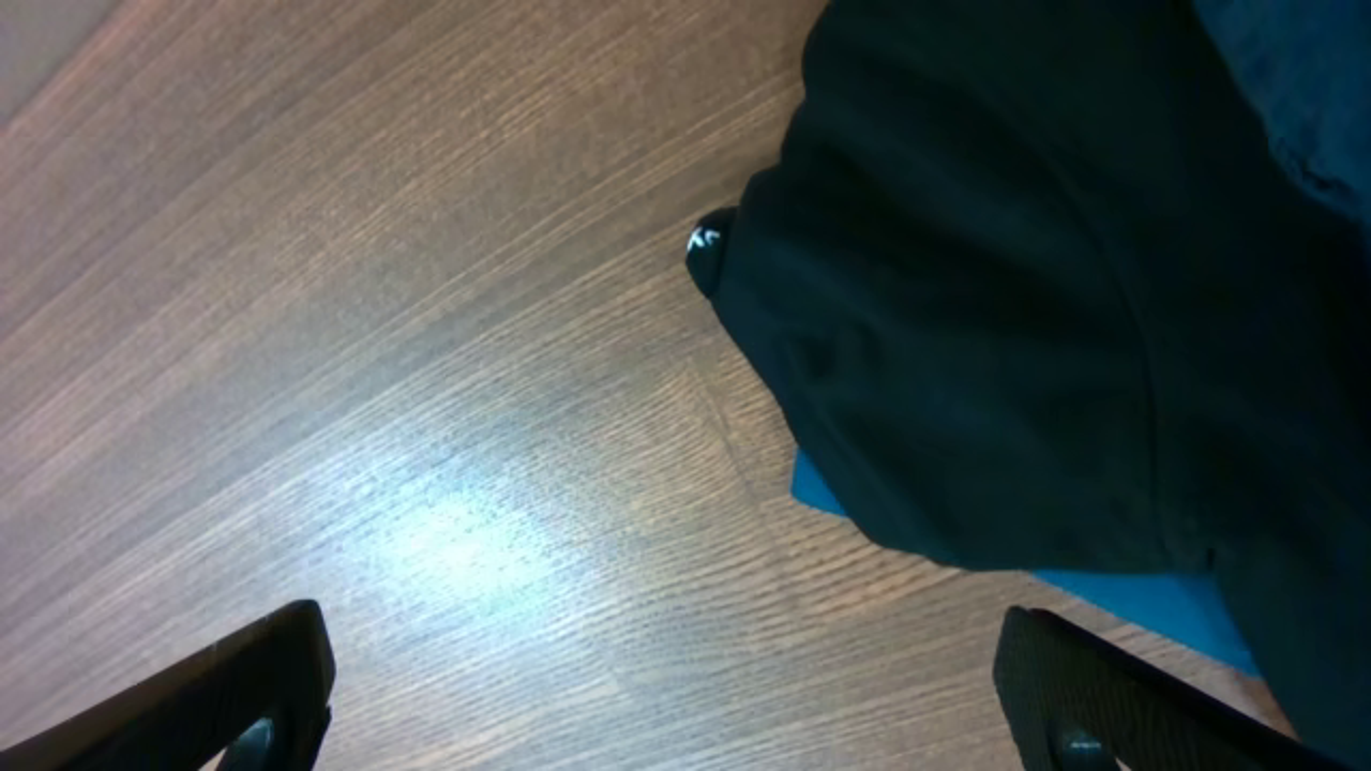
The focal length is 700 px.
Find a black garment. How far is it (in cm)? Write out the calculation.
Position in the image: (1031, 281)
Edges: (1003, 567), (1229, 82)
Apparent size = √((1229 - 1003)² + (567 - 82)²) = 535 px
Actual size ≈ 14.0 cm
Depth = focal length · actual size / apparent size = 700 · 14.0 / 535 = 18.3 cm
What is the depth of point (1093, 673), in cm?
7.5
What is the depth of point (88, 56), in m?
0.338
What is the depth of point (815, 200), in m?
0.203
